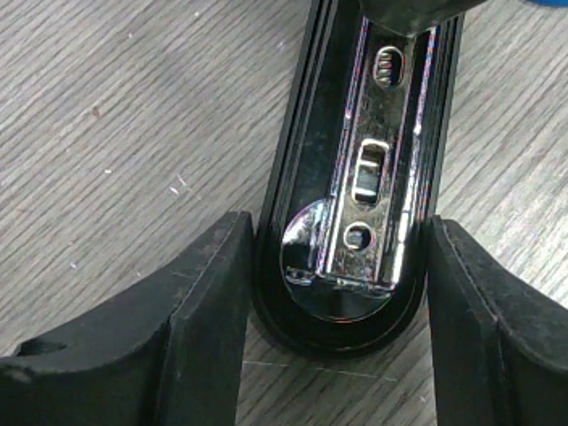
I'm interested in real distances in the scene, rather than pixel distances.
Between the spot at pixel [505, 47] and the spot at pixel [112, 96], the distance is 10.4 cm.
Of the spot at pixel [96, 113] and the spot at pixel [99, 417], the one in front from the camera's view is the spot at pixel [99, 417].
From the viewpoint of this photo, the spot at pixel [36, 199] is 15.9 cm away.
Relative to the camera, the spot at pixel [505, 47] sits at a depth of 16.2 cm.
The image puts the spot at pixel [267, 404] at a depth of 15.2 cm.
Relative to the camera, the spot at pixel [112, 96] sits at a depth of 16.2 cm.
